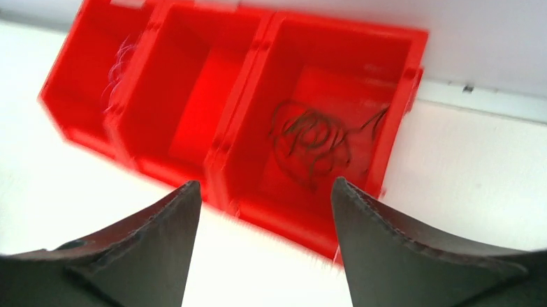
Question: Find: distance between gripper tips and the red tray @ 254,102.
Answer: 10.9 centimetres away.

